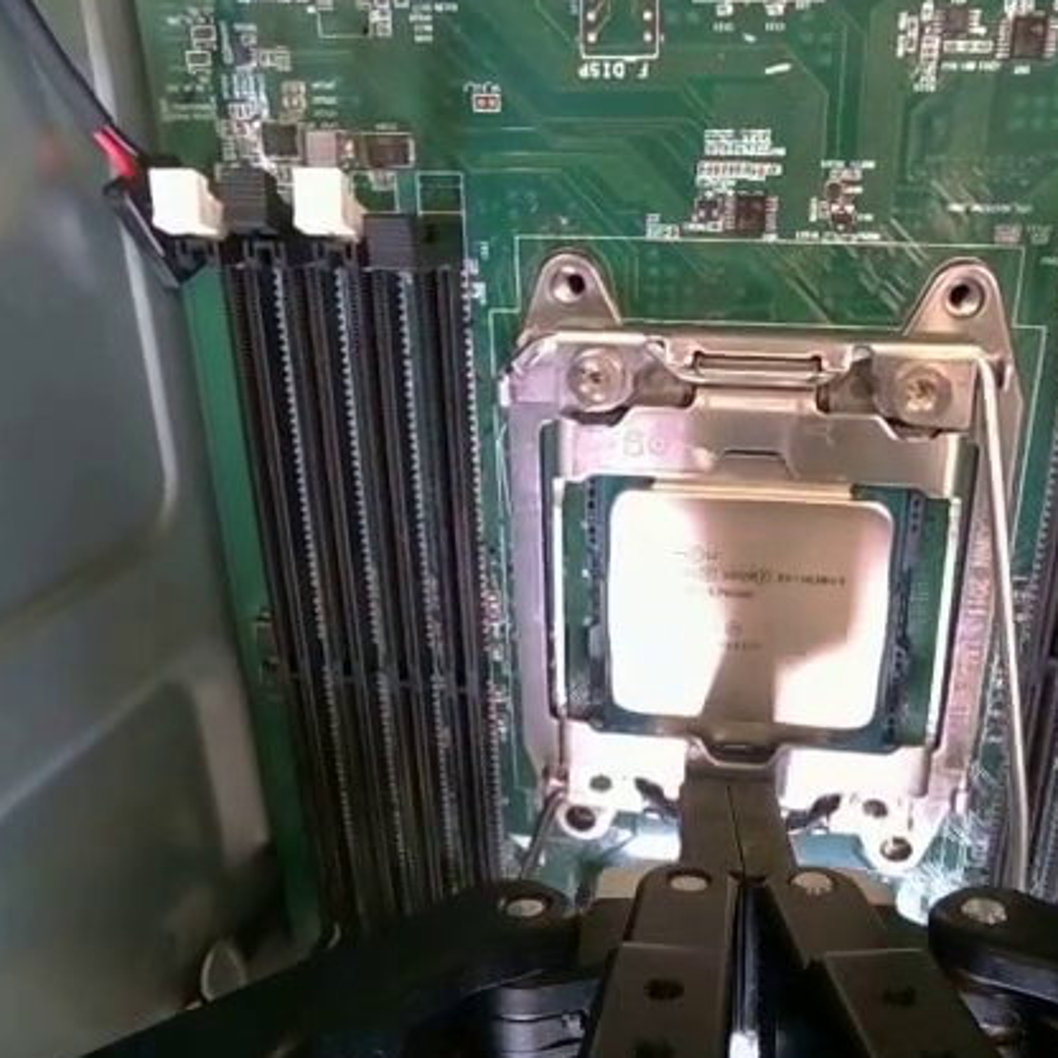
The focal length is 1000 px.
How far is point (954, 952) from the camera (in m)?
0.102
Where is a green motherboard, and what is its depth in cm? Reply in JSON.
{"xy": [771, 123], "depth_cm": 13.7}
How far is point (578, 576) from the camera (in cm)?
16.2
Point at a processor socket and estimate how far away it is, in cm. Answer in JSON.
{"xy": [748, 598], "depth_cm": 15.5}
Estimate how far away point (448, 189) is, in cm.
14.7
